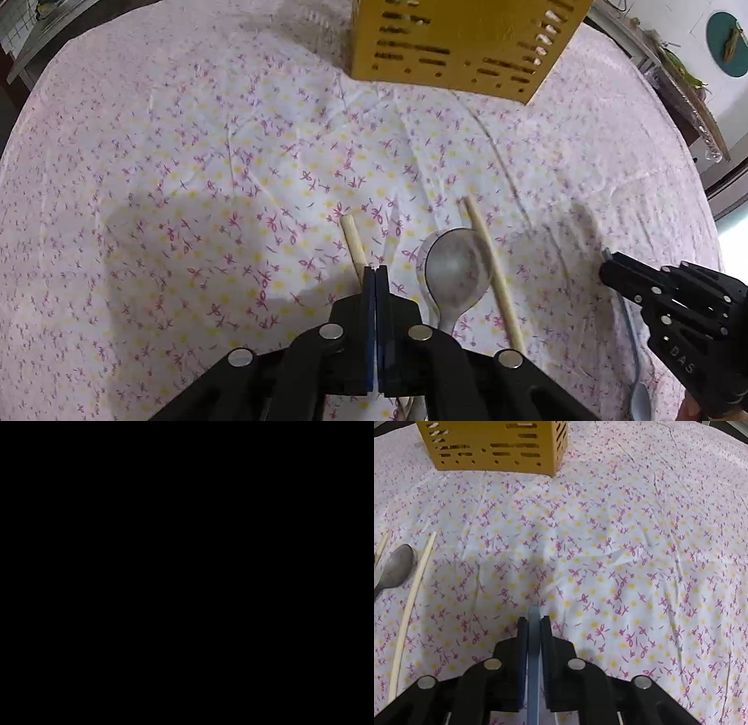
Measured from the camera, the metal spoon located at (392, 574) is 13.8 cm away.
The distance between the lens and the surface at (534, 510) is 17.4 cm.
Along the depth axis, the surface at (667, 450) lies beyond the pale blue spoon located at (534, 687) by 12.0 cm.
